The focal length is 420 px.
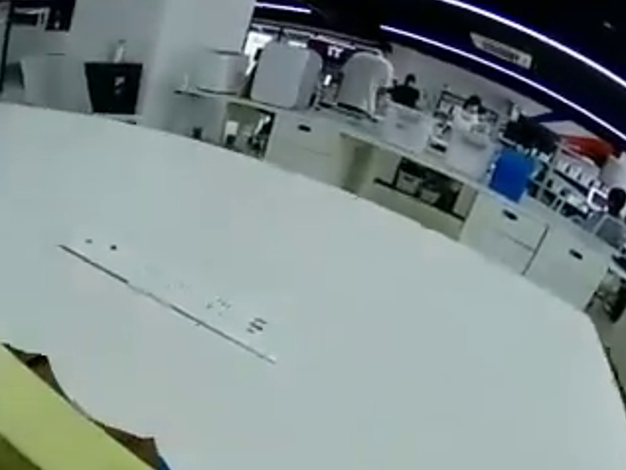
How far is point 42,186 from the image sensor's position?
1.885ft

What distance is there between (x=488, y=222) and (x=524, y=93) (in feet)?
16.423

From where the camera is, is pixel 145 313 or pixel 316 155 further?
pixel 316 155

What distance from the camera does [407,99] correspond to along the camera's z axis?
6.338 meters

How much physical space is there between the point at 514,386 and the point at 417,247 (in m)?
0.354

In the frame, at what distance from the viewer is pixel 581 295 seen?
1894mm

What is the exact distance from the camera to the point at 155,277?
16.03 inches

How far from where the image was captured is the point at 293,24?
592.3 cm

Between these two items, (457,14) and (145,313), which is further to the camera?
(457,14)

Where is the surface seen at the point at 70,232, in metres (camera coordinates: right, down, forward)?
(-0.297, -0.020, 0.455)

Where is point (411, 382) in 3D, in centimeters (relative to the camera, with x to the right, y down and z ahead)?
(9.5, 13.5, 36.5)

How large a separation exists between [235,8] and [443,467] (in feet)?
11.439

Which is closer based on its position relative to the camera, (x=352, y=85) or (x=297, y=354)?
(x=297, y=354)

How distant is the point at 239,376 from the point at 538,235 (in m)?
2.018

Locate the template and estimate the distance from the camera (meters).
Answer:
[174,299], 0.382 meters

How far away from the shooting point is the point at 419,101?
6.426 meters

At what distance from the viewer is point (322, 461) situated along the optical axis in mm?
252

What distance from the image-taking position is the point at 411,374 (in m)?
0.377
